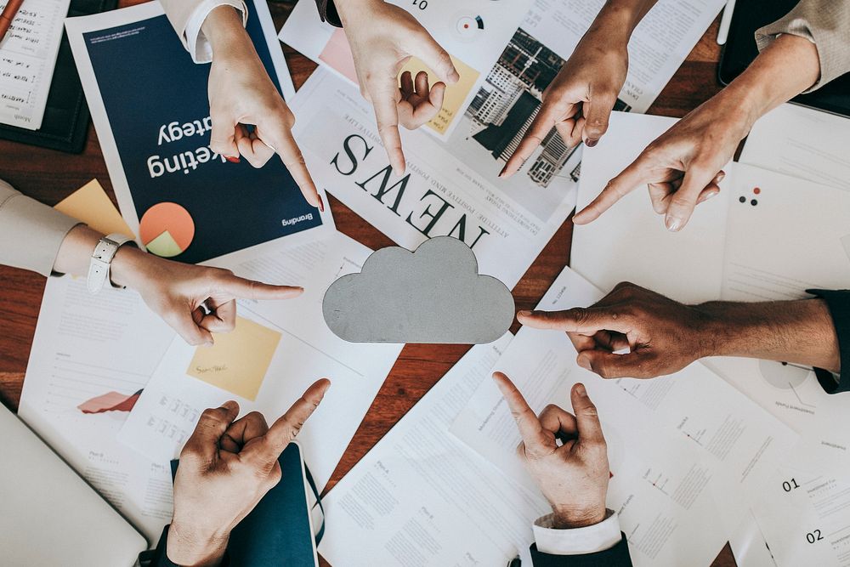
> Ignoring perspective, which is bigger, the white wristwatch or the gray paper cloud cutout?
the gray paper cloud cutout
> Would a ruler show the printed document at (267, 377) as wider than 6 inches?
yes
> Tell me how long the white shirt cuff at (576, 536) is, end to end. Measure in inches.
3.1 inches
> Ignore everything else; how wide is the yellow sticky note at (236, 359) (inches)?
2.8 inches
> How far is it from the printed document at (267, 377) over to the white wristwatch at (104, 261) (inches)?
7.4 inches
